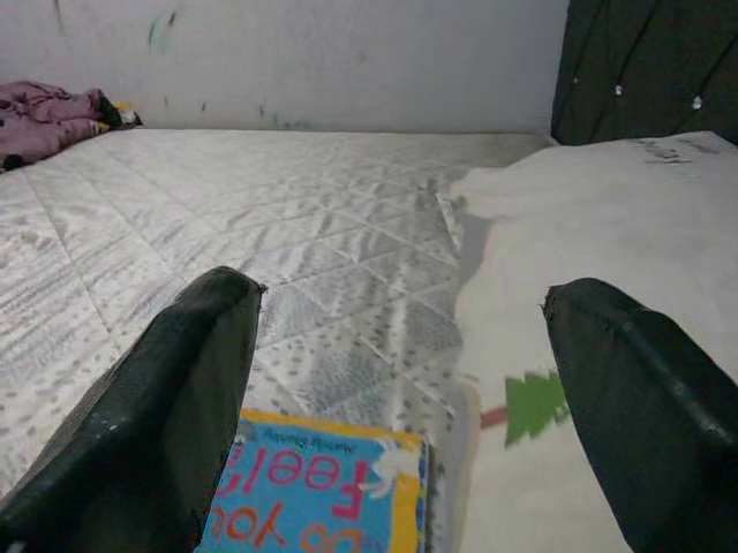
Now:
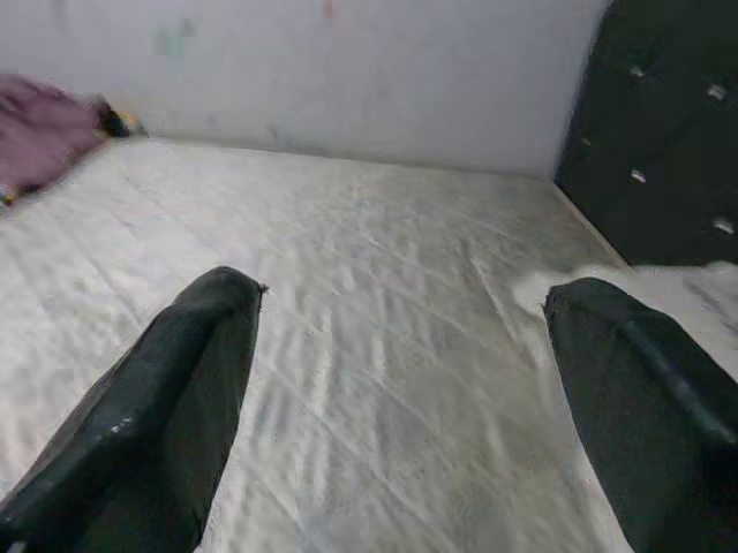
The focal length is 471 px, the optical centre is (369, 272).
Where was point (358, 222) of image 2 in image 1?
[323, 172]
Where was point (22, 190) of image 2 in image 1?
[9, 165]
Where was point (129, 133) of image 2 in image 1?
[127, 125]
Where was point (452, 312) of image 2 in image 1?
[396, 230]
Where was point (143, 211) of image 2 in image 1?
[113, 173]
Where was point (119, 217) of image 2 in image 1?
[88, 177]
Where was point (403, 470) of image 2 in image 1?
[281, 345]
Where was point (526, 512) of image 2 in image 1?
[414, 381]
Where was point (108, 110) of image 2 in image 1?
[107, 104]
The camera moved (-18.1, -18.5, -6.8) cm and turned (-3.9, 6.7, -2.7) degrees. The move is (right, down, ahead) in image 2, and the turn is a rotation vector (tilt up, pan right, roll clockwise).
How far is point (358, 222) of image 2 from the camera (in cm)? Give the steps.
In image 1: (323, 172)
Lens distortion: small
Corrected for the turn = (323, 172) rotated by (3.9, -6.7, 2.7) degrees = (271, 132)
Disparity in y = 132 - 222 = -90 px
Pixels from centre = 132 - 272 = -140 px
Depth = (focal length * move down - pixels from centre * move ahead) / disparity = (471 * (-18.5) - (-140) * (-6.8)) / (-90) = (-8713.5 - 952) / (-90) = -9665.5 / (-90) = 107.4 cm
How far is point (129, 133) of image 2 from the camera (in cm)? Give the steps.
In image 1: (127, 125)
Lens distortion: small
Corrected for the turn = (127, 125) rotated by (3.9, -6.7, 2.7) degrees = (54, 63)
Disparity in x = 54 - 129 = -75 px
Pixels from centre = 54 - 369 = -315 px
Depth = (focal length * move right - pixels from centre * move ahead) / disparity = (471 * (-18.1) - (-315) * (-6.8)) / (-75) = (-8525.1 - 2142) / (-75) = -10667.1 / (-75) = 142.2 cm
